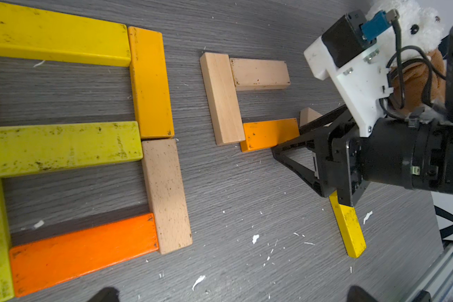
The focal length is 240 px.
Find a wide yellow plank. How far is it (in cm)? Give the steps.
Pixel: (32, 149)
Opposite edges: (65, 124), (68, 169)
Size in the image = √((68 − 65)² + (169 − 124)²) = 45 px
Real size ≈ 3.0 cm
Depth = focal length × real size ÷ size in the image = 240 × 3.0 ÷ 45 = 16.0 cm
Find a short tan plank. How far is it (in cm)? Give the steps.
Pixel: (162, 175)
Opposite edges: (148, 198), (184, 192)
Size in the image = √((184 − 148)² + (198 − 192)²) = 36 px
Real size ≈ 3.1 cm
Depth = focal length × real size ÷ size in the image = 240 × 3.1 ÷ 36 = 20.7 cm
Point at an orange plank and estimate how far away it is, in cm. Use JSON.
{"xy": [48, 262], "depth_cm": 15.4}
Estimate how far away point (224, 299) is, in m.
0.234
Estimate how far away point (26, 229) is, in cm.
16.1
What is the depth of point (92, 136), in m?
0.176
